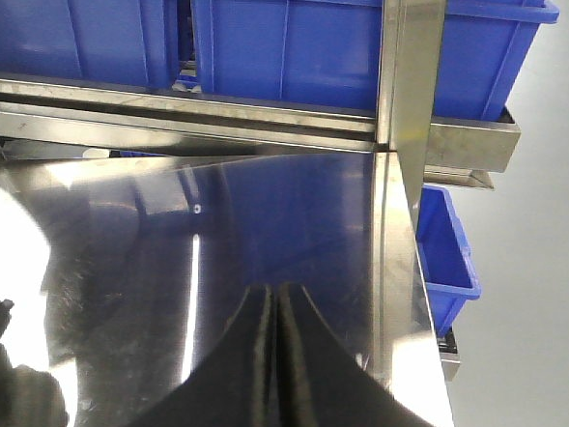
the spot at pixel <159, 119> distance from lens (metres): 0.671
depth at the spot at pixel <128, 39> (metres): 0.664
greater camera distance (the spot at pixel <526, 32>, the spot at pixel <566, 178>): spot at pixel <566, 178>
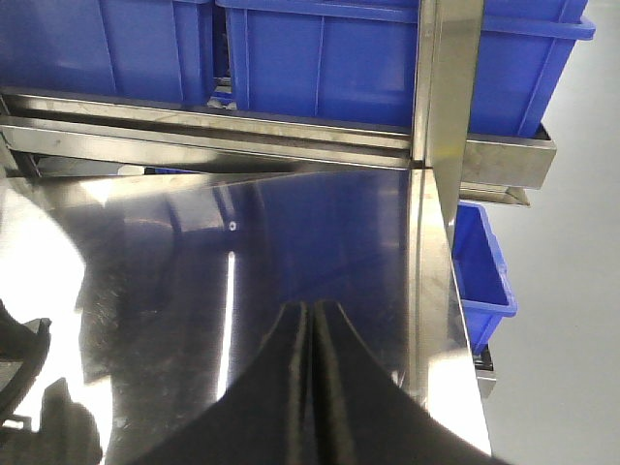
the spot at pixel <574, 177> distance from lens (metres): 1.844
depth at the spot at pixel <41, 432> (metres): 0.367
greater camera distance (the spot at pixel <541, 323>, the spot at pixel <415, 387>): spot at pixel <541, 323>
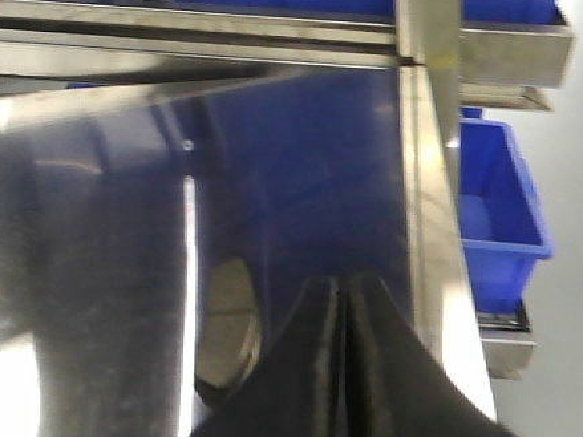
the spot at pixel <466, 98> distance from lens (metres): 0.744
depth at the spot at pixel <101, 165> (metres): 0.593
greater camera distance (the spot at pixel <113, 351>, the spot at pixel <529, 64>): spot at pixel <529, 64>
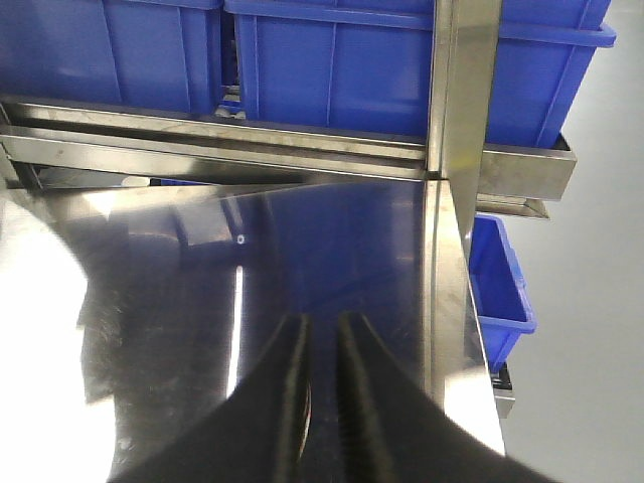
the spot at pixel <463, 203> distance from lens (metres): 0.641
depth at the spot at pixel <57, 437> (metres): 0.374
greater camera distance (the spot at pixel <526, 113>, the spot at pixel <403, 334>): spot at pixel <526, 113>
